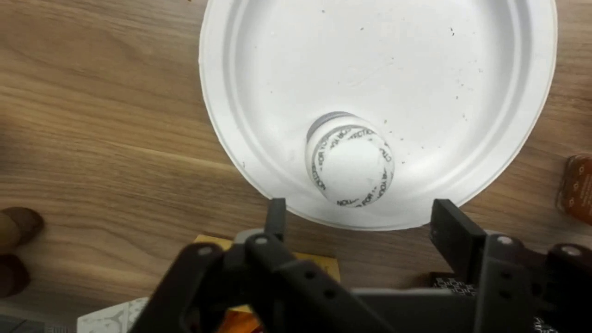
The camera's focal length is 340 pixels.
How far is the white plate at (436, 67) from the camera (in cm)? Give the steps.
True size ≈ 21.3 cm
Edge pixels: (209, 115), (538, 115)
Size in the image = 538 - 209 = 329 px
Distance = focal length * true size / size in the image = 340 * 21.3 / 329 = 22.0 cm
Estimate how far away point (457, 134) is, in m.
0.233
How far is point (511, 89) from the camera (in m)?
0.217
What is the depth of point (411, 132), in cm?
23.4
